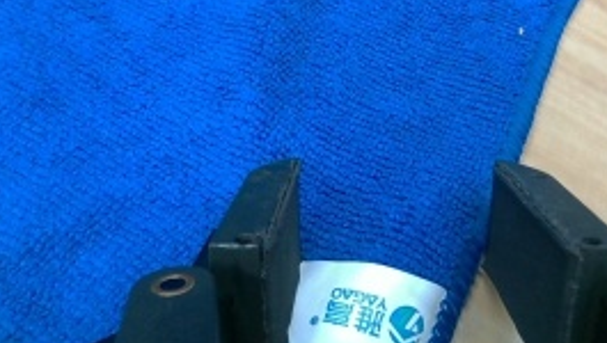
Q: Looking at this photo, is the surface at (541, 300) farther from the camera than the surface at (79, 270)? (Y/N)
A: N.
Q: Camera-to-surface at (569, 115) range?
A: 124 millimetres or so.
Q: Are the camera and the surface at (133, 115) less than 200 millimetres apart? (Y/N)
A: Y.
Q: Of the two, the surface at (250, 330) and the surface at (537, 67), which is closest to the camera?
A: That would be the surface at (250, 330).
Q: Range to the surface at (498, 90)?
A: That's 128 millimetres.
